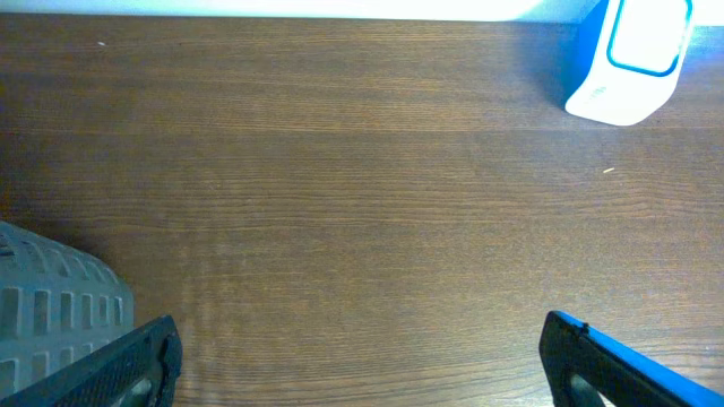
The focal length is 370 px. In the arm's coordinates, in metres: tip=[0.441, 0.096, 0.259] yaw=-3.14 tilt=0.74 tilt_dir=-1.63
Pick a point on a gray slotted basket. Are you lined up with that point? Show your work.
Gray slotted basket: at (66, 299)
Where the gripper would land if lowered straight down: (345, 316)
Offset right in the picture ≈ -0.180 m
Offset up in the picture ≈ 0.010 m
Picture right, in the arm's axes = (cos(yaw), sin(yaw)) = (cos(-3.14), sin(-3.14)) = (-1.000, -0.002)
Picture up, in the arm's axes = (-sin(yaw), cos(yaw)) = (0.002, -1.000)
Move = offset right * picture right + offset up * picture up = -0.180 * (-1.000, -0.002) + 0.010 * (0.002, -1.000) = (0.180, -0.010) m
New position = tip + move = (0.441, 0.096) + (0.180, -0.010) = (0.621, 0.086) m
Distance to move = sqrt(0.180^2 + (-0.010)^2) = 0.180 m
Lined up (within 0.02 m)? 0.180 >= 0.02, so no
